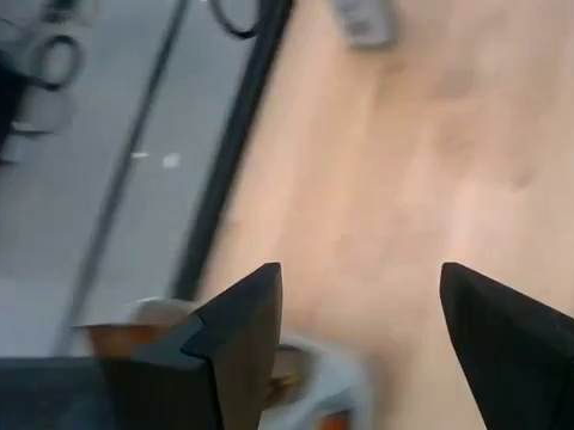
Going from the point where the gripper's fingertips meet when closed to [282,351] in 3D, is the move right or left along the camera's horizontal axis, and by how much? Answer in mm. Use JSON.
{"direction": "left", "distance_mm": 24}

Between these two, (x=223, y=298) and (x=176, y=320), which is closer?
(x=223, y=298)

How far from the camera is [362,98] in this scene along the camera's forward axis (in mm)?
346

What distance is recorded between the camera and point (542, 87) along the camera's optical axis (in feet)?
0.927

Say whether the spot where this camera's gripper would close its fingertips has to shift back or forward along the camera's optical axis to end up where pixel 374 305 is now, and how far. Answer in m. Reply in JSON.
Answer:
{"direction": "forward", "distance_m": 0.198}

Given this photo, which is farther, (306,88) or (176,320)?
(306,88)

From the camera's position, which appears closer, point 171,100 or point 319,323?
point 319,323

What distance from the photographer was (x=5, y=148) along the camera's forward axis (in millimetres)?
2011

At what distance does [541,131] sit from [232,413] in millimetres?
307

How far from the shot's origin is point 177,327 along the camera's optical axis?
2.78 inches

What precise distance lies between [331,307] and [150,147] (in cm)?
147.5

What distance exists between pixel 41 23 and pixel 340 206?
7.943 feet

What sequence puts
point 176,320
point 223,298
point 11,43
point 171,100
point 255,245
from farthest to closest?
1. point 11,43
2. point 171,100
3. point 255,245
4. point 176,320
5. point 223,298

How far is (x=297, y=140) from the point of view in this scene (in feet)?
1.200

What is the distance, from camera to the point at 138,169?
1.632 m

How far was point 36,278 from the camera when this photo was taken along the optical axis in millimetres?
1763

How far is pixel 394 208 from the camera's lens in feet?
1.031

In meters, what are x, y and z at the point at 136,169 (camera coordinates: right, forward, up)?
(-0.603, 1.636, 0.186)

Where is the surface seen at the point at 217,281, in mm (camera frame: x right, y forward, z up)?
(-65, 373, -63)

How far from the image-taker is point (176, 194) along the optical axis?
1522 millimetres

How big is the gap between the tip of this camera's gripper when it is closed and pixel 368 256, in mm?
214

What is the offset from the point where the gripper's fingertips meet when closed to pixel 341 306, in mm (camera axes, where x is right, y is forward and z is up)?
(24, 210, -55)

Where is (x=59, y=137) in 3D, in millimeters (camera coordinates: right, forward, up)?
(-1040, 1881, 354)

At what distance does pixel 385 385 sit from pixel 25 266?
6.393 ft

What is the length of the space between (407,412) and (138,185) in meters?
1.522

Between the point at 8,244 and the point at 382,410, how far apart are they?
2.080 metres

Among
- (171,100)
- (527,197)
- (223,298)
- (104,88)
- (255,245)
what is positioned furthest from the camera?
(104,88)
